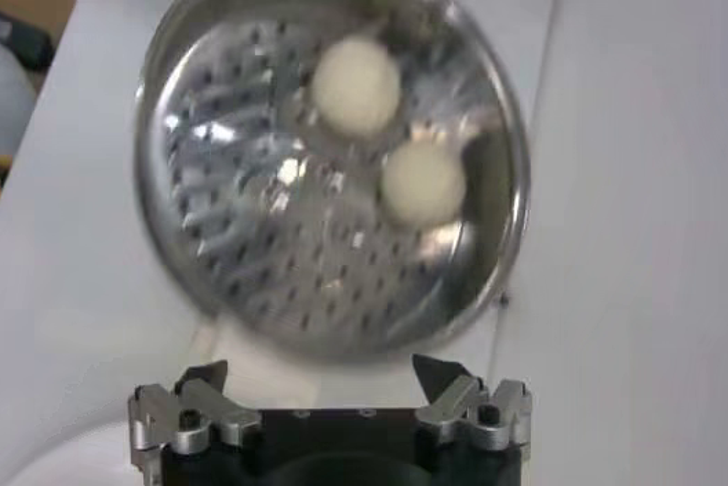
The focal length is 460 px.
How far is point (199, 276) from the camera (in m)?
0.329
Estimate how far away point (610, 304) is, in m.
0.613
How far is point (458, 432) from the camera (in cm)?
15.3
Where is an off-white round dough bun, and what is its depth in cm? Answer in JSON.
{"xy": [356, 83], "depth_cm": 34.5}
